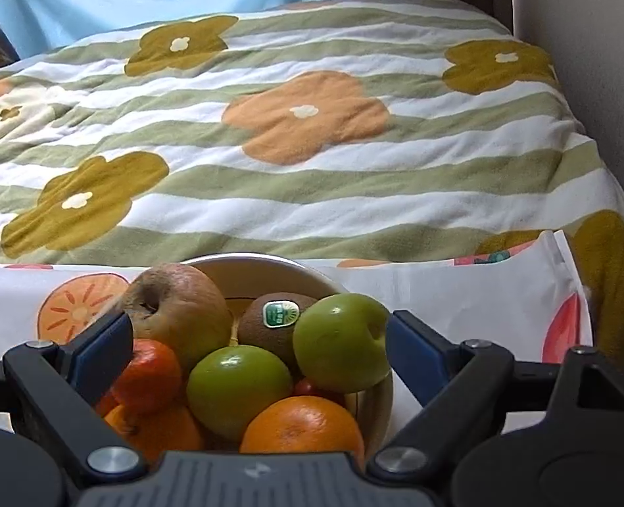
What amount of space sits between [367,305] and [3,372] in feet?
0.632

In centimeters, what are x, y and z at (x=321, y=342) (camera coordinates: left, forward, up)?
(-0.5, 24.5, -4.5)

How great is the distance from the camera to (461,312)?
324mm

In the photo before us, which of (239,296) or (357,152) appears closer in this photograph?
(239,296)

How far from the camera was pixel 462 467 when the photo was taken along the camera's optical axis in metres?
0.059

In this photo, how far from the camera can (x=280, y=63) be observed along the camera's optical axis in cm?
95.7

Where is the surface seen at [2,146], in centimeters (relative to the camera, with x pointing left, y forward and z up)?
(67.1, 89.6, 22.1)

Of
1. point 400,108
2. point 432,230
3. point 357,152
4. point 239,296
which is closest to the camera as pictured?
point 239,296

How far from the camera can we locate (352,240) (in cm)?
62.3

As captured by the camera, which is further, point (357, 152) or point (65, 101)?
point (65, 101)

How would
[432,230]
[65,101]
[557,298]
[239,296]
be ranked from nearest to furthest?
1. [557,298]
2. [239,296]
3. [432,230]
4. [65,101]

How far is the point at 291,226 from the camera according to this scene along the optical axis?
2.164ft

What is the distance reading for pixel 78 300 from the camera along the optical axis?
1.194 feet

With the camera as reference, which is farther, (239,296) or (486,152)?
(486,152)

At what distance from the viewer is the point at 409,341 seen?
128mm

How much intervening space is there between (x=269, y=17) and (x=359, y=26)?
234 mm

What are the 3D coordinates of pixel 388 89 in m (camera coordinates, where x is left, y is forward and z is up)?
(-0.144, 0.858, 0.297)

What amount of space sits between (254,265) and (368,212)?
0.350m

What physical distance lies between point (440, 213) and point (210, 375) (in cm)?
45.1

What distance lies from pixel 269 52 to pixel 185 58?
20.3 centimetres

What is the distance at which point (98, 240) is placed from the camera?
2.109 feet

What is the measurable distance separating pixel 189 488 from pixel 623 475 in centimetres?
5.8

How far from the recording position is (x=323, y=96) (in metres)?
0.857
